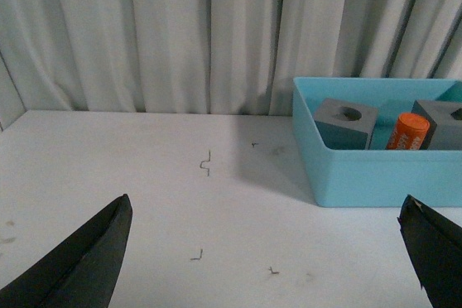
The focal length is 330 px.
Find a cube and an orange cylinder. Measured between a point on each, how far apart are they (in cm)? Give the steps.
Cube: pixel (344, 122), depth: about 49.4 cm
Orange cylinder: pixel (410, 129), depth: about 47.2 cm
Offset in the image plane: about 8.9 cm
Depth offset = 49.4 - 47.2 = 2.2 cm
Total distance = sqrt(offset in the image plane^2 + depth offset^2) = sqrt(8.9^2 + 2.2^2) = 9.2 cm
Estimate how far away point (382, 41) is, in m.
0.590
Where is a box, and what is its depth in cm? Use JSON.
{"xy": [339, 185], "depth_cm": 43.2}
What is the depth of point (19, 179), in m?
0.503
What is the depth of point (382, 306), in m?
0.339
